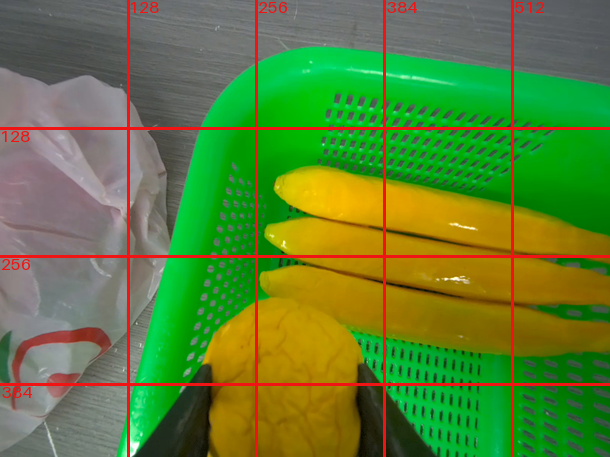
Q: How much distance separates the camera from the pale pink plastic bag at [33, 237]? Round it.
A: 13 centimeters
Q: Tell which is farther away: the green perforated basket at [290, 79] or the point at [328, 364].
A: The green perforated basket at [290, 79]
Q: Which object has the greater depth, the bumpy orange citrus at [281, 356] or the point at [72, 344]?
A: The point at [72, 344]
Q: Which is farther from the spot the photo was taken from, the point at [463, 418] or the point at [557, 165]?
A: The point at [463, 418]
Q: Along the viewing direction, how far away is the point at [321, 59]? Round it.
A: 15 centimeters
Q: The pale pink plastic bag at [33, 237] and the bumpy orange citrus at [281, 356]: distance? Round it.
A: 15 centimeters
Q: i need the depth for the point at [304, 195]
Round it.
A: 16 centimeters
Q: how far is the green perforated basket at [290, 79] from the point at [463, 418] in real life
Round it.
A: 26 centimeters
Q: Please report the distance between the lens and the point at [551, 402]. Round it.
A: 18 centimeters
